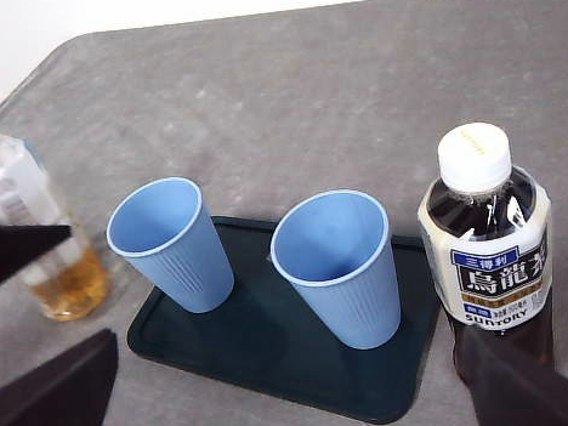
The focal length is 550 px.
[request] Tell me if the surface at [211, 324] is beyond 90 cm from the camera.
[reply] nope
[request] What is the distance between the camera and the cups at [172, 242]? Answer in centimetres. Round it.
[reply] 42 cm
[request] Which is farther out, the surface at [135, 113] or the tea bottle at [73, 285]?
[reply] the surface at [135, 113]
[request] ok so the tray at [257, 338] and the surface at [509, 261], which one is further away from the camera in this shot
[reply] the tray at [257, 338]
